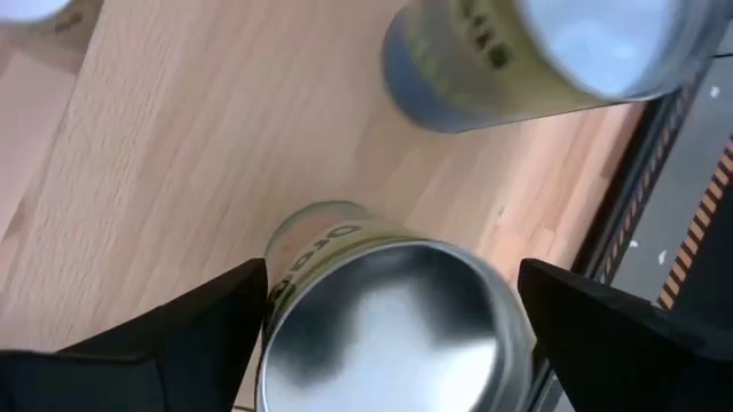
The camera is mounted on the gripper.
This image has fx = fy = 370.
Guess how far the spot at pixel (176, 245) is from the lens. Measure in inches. Somewhere near 6.3 in.
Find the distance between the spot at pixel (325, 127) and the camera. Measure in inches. It's roughly 6.8 in from the lens.
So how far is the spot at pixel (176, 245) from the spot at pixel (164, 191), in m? 0.024 m
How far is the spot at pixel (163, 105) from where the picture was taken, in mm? Around 155 mm.
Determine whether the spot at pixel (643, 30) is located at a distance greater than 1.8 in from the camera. Yes.
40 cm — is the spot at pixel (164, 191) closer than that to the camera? Yes.
